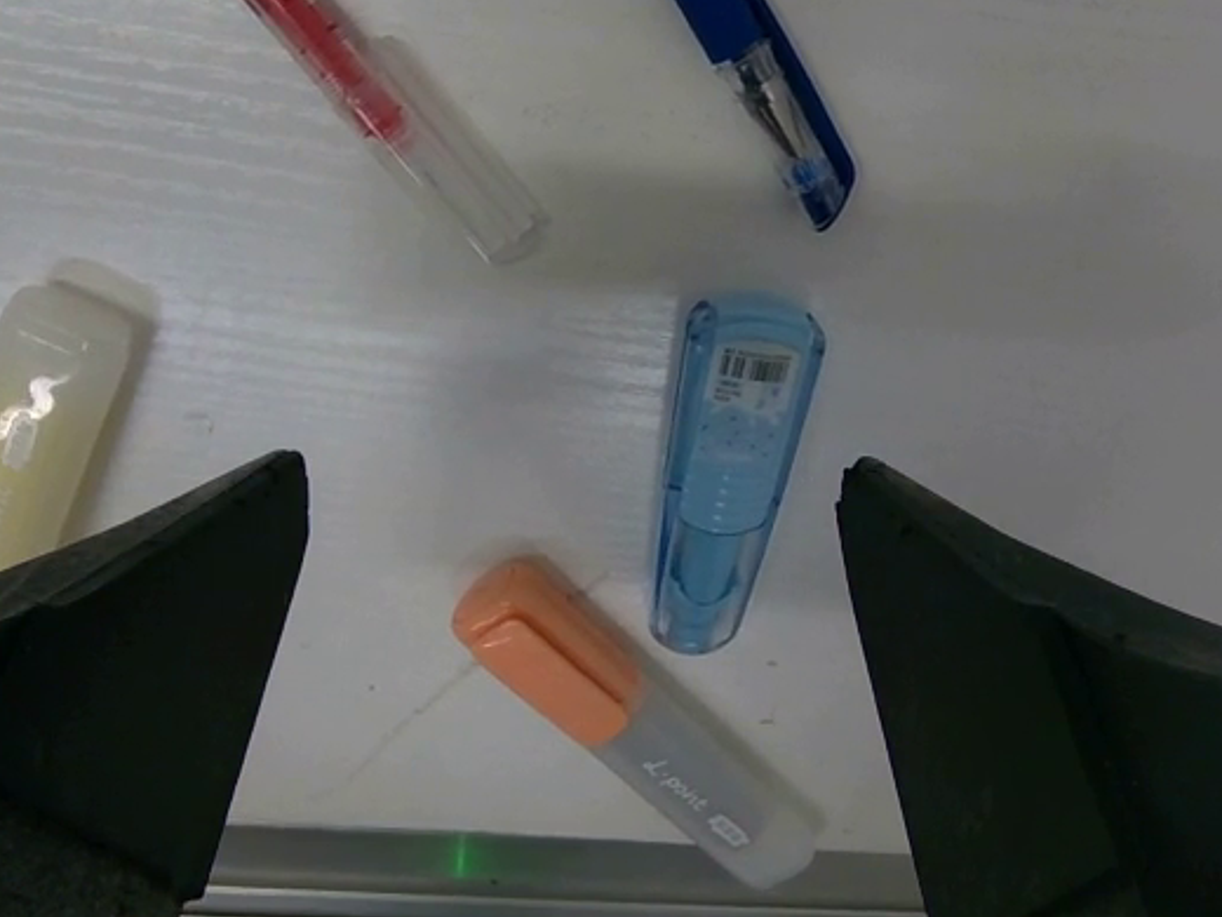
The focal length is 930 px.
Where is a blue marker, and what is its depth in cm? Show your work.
Position in the image: (732, 471)
Opposite edges: (662, 457), (786, 488)
Span in the image = √((786 - 662)² + (488 - 457)²) = 128 px
True span ≈ 2.6 cm
Depth = focal length · true span / span in the image = 930 · 2.6 / 128 = 18.9 cm
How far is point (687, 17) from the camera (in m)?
0.158
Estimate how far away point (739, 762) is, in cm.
22.9
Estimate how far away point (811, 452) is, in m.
0.199
